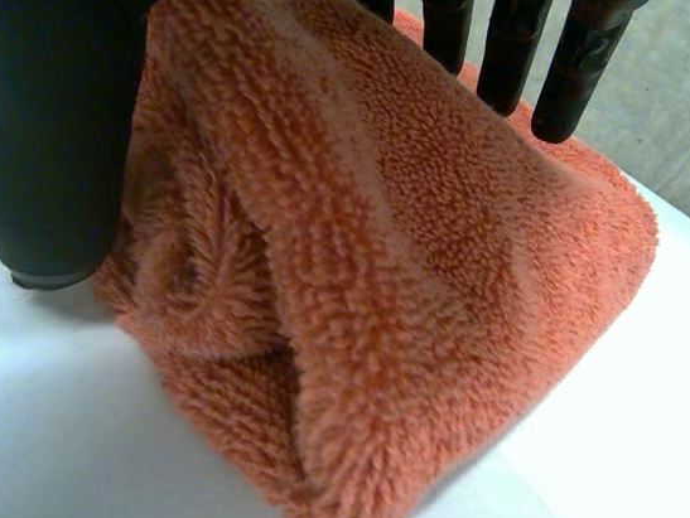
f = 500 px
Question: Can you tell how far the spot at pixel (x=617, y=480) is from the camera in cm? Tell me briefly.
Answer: About 13.7cm from the camera.

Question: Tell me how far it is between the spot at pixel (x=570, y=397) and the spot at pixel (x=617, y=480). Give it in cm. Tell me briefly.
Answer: 2.7cm or so.

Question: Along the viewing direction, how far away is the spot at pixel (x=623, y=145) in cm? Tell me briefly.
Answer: Depth: 58.6cm.

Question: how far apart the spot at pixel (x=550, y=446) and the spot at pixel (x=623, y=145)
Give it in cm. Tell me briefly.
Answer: Best guess: 56.2cm.

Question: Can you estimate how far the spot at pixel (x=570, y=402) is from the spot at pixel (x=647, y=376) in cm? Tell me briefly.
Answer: Around 5.8cm, point to point.

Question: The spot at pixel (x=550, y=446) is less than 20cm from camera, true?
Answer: yes

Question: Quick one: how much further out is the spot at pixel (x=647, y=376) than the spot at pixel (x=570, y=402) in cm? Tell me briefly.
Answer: Roughly 3.5cm farther from the camera.

